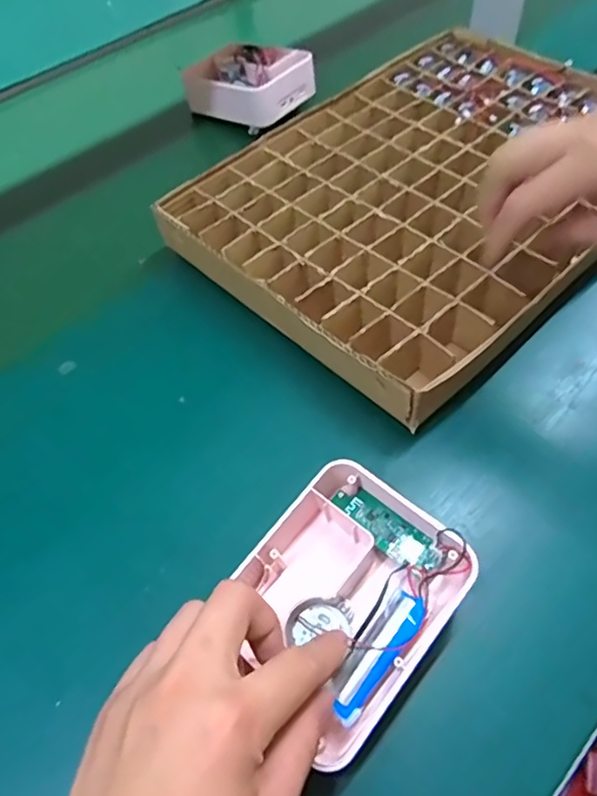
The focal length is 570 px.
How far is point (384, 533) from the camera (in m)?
0.325
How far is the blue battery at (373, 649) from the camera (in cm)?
28.6
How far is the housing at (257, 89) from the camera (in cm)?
63.1
